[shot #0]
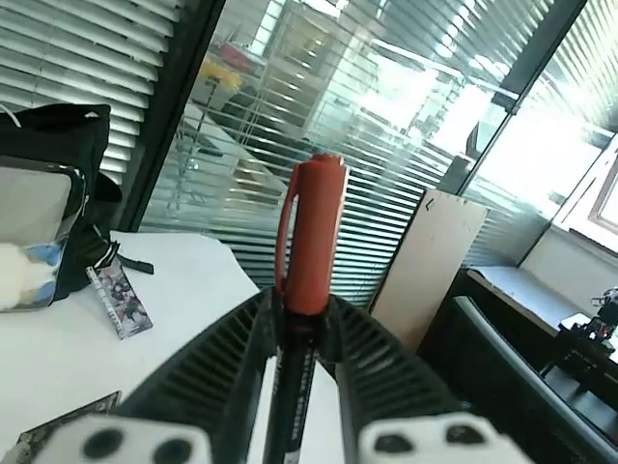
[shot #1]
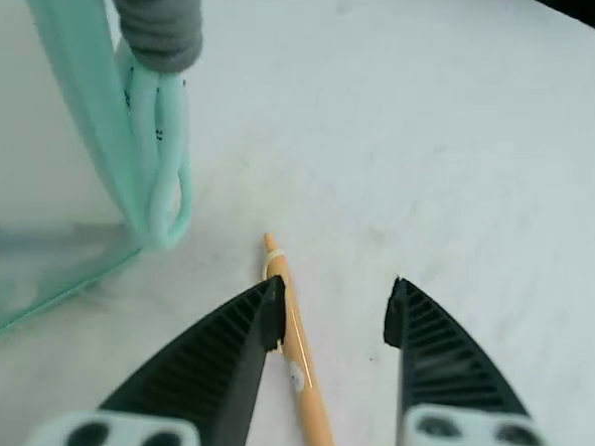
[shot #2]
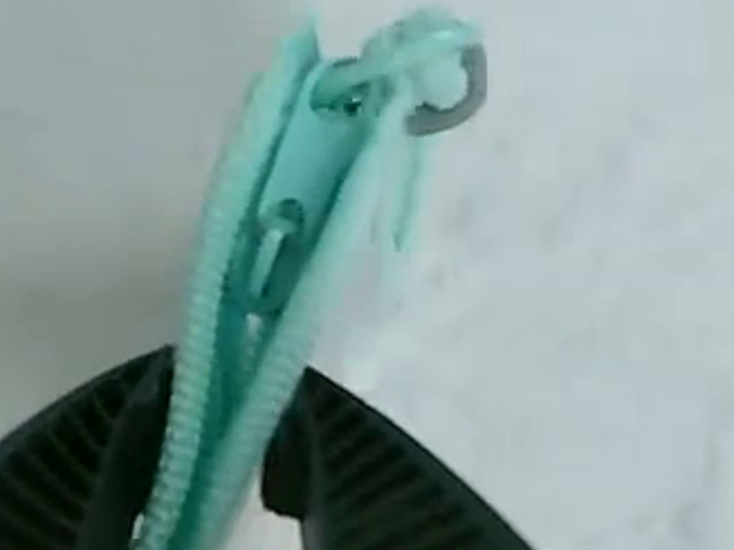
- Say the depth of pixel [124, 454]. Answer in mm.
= 113
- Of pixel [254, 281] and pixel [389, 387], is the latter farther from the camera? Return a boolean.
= true
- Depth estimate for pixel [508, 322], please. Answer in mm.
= 317
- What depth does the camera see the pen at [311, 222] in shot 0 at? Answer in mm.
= 118
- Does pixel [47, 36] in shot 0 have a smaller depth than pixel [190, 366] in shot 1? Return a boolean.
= false
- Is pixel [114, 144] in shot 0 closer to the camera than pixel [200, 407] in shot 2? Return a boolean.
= false
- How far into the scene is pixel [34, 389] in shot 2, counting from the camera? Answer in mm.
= 318
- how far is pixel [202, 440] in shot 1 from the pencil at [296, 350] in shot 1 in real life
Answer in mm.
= 145
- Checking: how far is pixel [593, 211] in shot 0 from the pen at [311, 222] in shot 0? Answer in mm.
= 2278
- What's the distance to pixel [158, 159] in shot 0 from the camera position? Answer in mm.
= 701
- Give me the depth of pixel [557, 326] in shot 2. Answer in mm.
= 317
